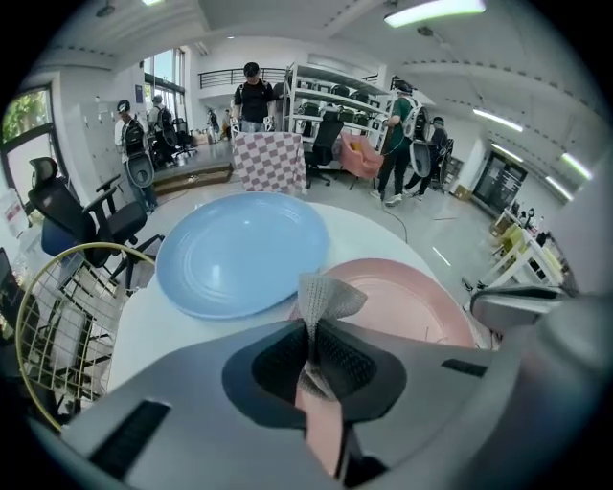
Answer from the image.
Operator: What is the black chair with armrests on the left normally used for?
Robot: It is normally used for sitting on, such as at a desk.
Operator: From this vantage point, how far off is the blue plate seen at (240, 252)? Answer in inches. Digits only.
Robot: 8.1
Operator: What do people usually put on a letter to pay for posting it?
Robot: A postage stamp.
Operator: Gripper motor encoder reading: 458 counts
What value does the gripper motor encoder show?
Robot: The gripper motor encoder shows 458 counts.
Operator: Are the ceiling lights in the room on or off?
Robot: They are on.
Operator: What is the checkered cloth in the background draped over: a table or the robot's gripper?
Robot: A table.
